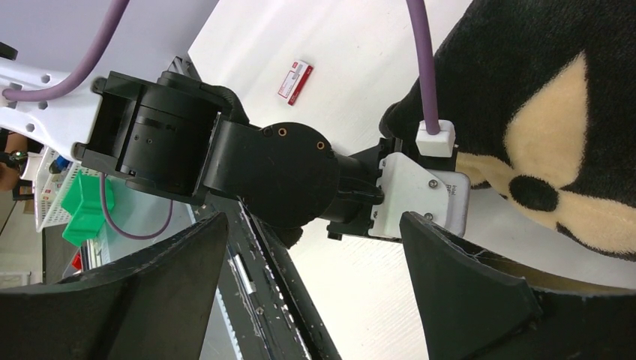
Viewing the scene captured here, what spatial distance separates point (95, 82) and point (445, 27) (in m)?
0.364

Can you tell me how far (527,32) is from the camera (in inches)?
6.28

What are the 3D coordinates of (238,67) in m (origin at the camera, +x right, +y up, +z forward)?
(-0.154, 0.223, 0.636)

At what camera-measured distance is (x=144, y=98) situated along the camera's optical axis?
0.203 m

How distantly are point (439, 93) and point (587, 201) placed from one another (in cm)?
10.5

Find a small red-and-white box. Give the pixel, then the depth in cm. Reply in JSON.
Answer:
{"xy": [296, 82], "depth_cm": 50.7}

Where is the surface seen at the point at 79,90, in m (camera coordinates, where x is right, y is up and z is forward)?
(-0.157, 0.060, 0.212)

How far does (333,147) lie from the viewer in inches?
17.83

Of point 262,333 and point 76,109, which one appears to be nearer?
point 76,109

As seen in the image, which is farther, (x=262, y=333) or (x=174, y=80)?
(x=262, y=333)

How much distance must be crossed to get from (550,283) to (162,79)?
23.4 centimetres

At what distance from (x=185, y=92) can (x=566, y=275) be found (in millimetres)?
335

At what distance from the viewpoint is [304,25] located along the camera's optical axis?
1.766 feet

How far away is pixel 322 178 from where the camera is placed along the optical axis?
172mm

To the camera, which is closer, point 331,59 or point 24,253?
point 331,59

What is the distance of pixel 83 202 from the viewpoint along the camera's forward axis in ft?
2.695

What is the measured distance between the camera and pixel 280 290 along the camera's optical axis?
1.514 feet

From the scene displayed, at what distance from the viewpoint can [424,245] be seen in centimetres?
11.7
